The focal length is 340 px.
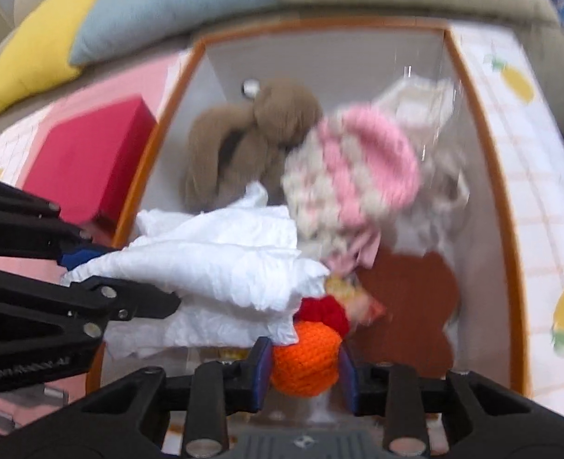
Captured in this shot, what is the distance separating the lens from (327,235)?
8.71 inches

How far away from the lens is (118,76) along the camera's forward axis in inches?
19.62

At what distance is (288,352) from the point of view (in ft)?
0.430

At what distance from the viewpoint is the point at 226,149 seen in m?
0.229

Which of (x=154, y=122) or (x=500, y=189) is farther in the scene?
(x=154, y=122)

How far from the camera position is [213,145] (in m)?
0.213

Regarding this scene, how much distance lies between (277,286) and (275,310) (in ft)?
0.033

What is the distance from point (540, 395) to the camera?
0.185 metres

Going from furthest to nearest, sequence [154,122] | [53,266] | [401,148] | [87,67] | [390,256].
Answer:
1. [87,67]
2. [53,266]
3. [154,122]
4. [390,256]
5. [401,148]

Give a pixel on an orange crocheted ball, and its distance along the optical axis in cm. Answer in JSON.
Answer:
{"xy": [307, 361], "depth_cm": 12.7}

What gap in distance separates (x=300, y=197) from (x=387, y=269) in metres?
0.076

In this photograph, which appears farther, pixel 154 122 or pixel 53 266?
pixel 53 266

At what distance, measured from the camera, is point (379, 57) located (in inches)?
10.50

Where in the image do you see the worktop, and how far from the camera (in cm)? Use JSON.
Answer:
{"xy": [558, 231], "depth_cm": 24.0}

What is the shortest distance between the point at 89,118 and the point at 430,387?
0.997 ft

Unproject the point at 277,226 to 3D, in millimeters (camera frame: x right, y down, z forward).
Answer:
(-3, -2, 188)

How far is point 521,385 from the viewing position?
0.369 feet

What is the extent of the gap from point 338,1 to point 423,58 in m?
0.261

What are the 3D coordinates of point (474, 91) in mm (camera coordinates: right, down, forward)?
(120, -91, 186)
